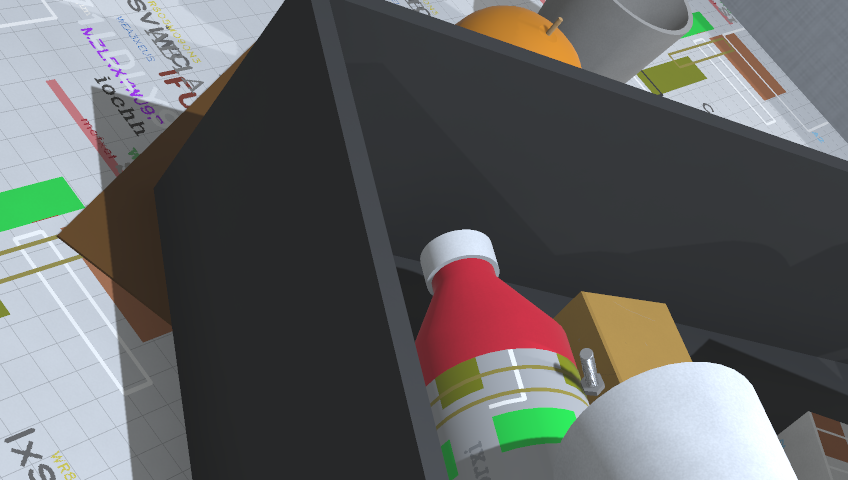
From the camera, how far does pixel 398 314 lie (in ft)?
1.462

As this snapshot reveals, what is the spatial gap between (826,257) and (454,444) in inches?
10.41

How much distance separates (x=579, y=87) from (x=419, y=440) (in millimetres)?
221

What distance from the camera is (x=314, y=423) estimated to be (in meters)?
0.463

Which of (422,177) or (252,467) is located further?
(422,177)

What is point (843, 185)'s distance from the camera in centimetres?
68.4

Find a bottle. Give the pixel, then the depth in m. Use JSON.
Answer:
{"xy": [492, 367], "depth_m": 0.553}

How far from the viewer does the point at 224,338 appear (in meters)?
0.525

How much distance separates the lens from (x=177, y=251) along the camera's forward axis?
57.1 cm

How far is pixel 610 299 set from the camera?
2.085ft

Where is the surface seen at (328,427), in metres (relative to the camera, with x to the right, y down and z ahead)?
(-0.028, 0.056, 0.456)

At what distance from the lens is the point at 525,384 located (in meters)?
0.548

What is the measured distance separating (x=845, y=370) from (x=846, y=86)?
38.2 centimetres

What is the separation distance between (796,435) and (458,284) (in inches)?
8.26

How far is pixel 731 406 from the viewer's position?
1.554 ft

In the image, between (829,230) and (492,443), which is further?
(829,230)

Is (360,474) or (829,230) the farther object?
(829,230)

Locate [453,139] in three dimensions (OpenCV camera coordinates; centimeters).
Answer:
(1.2, -4.0, 60.5)
